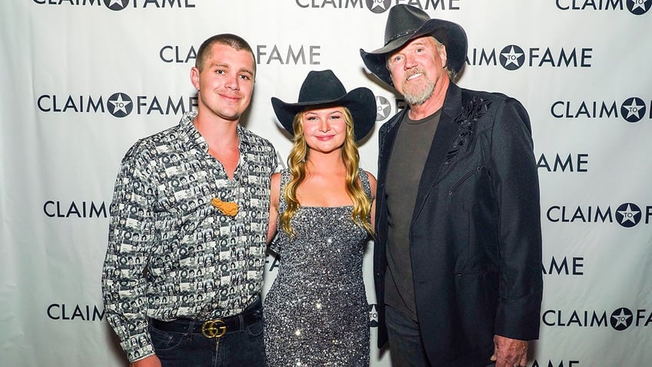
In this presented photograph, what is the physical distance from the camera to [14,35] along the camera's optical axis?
2.65m

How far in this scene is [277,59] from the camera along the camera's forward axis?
2.68 metres

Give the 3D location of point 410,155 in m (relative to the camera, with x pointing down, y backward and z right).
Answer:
(-0.12, -2.08, 0.36)

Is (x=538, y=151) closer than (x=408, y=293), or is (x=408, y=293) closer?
(x=408, y=293)

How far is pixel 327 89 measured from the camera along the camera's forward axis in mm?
2197

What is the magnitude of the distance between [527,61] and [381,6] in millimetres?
866

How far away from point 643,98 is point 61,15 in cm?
327

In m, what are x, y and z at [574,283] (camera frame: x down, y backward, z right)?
(0.58, -2.79, 1.44)

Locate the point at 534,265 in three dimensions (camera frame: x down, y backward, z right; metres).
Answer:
(0.30, -1.75, 0.76)

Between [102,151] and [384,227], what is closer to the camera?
[384,227]

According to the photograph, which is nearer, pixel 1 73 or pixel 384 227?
pixel 384 227

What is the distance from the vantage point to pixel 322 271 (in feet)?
6.89

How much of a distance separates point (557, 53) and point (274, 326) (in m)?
2.11

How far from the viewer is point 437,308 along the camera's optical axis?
186 cm

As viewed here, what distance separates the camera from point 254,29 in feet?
8.72

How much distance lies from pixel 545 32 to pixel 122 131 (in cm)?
243

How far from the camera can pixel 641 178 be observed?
2.69 m

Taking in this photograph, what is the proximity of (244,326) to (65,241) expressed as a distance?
1.42 meters

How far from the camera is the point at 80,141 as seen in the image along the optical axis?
2.72m

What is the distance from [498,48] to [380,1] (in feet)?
2.32

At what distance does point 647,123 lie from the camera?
269 centimetres
